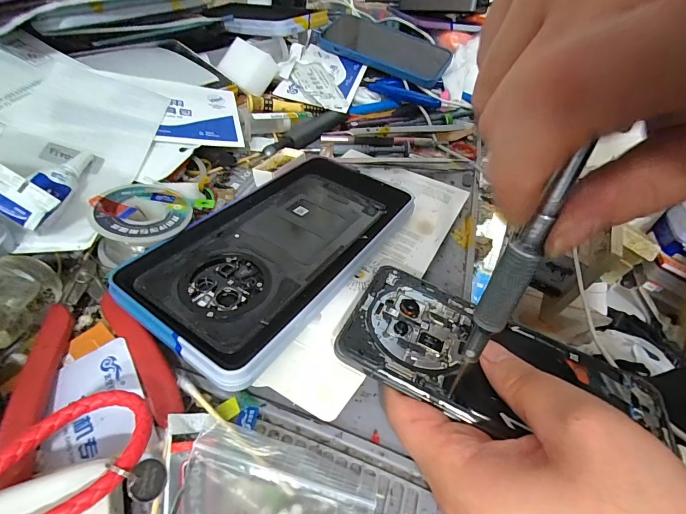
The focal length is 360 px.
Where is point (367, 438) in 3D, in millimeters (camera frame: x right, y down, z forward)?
(11, 84, 165)

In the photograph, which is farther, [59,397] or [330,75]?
[330,75]

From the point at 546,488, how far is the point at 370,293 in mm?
113

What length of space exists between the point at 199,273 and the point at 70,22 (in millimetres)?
267

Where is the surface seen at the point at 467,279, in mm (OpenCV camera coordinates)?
(85, 15, 245)

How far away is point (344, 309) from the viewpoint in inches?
8.14

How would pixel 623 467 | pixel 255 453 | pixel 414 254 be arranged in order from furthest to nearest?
pixel 414 254 → pixel 255 453 → pixel 623 467

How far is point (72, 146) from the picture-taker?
25.4cm

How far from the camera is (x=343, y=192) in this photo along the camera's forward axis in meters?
0.278

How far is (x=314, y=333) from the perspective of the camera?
0.195 metres

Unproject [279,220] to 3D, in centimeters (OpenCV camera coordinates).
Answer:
(-4.3, -2.5, 24.3)

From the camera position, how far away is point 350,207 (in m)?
0.264

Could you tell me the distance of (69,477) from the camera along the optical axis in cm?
12.5

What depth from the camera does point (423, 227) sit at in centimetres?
26.9

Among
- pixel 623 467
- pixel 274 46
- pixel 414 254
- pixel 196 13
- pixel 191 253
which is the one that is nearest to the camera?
pixel 623 467

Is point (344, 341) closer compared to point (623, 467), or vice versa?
point (623, 467)

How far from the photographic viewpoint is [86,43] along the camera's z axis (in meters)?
0.326

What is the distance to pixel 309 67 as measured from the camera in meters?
0.409

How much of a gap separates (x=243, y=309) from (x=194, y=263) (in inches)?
1.81

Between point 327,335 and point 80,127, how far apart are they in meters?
0.240

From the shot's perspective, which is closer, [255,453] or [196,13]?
[255,453]

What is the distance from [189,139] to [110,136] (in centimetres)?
5.5

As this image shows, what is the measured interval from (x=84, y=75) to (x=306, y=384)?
0.309 m
